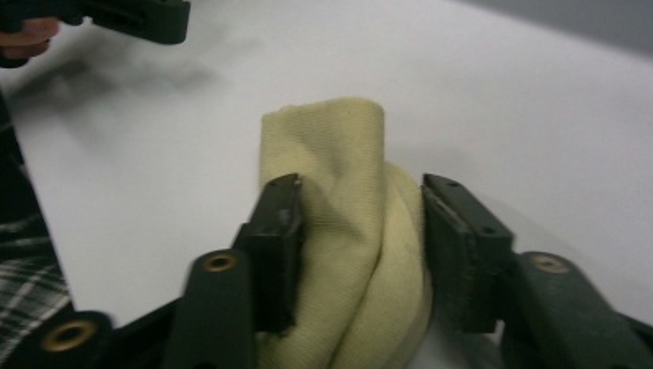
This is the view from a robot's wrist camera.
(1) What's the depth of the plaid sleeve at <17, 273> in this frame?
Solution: 248 millimetres
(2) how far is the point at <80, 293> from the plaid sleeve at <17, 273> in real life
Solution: 160 millimetres
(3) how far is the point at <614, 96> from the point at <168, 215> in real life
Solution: 169 millimetres
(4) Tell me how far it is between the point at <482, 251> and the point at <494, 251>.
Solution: 2 millimetres
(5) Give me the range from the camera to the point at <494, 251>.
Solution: 67 millimetres
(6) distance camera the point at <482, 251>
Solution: 67 millimetres
